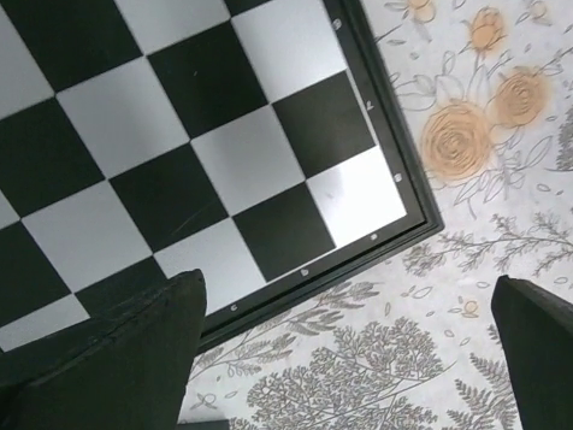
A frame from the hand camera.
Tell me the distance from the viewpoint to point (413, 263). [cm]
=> Depth: 26.6 centimetres.
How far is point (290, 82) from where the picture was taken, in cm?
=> Point (290, 82) sits about 21.5 centimetres away.
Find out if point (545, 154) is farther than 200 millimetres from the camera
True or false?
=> true
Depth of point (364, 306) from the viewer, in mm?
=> 268 millimetres, roughly.
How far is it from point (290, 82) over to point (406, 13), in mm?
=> Best guess: 68 millimetres.
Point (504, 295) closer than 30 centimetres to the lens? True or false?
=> true
